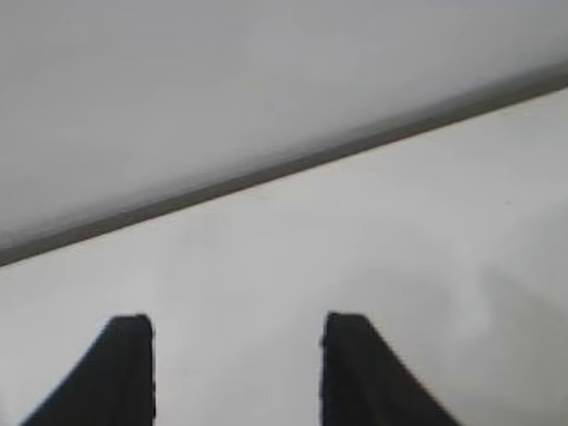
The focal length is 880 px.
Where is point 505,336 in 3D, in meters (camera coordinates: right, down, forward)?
(0.074, 0.041, 0.303)

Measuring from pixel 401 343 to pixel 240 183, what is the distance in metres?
0.073

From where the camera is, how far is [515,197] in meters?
0.330

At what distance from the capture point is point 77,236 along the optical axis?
0.877 feet

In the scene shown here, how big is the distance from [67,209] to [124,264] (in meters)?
0.023

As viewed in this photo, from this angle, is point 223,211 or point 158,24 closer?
point 158,24

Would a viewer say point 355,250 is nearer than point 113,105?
No

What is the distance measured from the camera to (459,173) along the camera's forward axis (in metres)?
0.324

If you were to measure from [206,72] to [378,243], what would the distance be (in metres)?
0.103

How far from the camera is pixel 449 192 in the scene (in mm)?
319

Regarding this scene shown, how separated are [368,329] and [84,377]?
3.8cm

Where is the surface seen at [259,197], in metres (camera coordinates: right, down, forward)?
(-0.008, -0.005, 0.287)

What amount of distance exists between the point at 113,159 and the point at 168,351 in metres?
0.057

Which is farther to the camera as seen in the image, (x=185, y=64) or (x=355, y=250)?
(x=355, y=250)

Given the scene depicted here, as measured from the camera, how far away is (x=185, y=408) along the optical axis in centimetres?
25.0

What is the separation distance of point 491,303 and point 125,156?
0.454 feet

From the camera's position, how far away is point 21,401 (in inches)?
9.19

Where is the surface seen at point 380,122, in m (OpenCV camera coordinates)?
(0.035, -0.033, 0.320)

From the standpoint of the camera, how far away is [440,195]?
316mm

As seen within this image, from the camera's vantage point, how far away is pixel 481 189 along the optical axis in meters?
0.325

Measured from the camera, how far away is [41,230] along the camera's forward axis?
0.849 ft
